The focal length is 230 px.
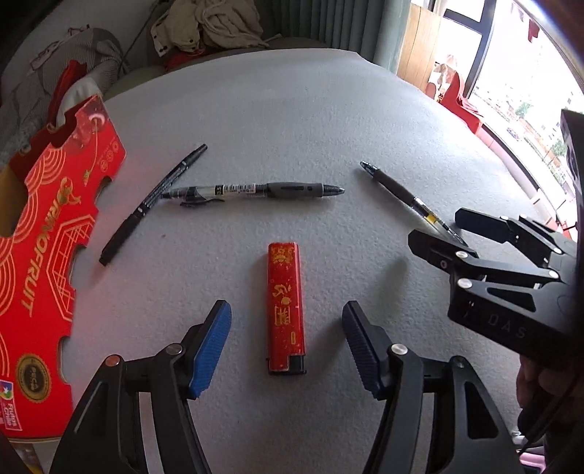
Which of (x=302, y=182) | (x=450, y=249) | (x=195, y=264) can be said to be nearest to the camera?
(x=450, y=249)

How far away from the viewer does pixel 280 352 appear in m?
0.105

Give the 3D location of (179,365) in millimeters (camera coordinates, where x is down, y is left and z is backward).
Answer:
(42, 39, -67)

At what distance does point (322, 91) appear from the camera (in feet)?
0.849

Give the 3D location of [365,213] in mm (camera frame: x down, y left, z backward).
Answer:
(-27, -59, -158)

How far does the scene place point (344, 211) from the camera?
157mm

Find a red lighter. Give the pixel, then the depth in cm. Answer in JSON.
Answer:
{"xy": [285, 310], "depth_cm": 11.5}

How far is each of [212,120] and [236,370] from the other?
0.811 ft

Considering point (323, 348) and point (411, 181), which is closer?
point (323, 348)

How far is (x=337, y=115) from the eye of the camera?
0.225 metres

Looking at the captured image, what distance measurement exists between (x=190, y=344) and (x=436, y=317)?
0.145m

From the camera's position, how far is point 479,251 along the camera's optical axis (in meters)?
0.146

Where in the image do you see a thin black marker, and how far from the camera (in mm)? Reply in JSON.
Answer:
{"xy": [129, 226], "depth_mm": 139}

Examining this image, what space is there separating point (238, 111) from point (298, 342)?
252mm

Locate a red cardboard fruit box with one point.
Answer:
(47, 237)

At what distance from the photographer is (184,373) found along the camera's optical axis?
64 millimetres

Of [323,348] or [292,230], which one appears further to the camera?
[292,230]

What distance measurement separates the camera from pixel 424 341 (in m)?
0.113

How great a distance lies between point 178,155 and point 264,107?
0.121m

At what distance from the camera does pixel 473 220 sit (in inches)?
5.41
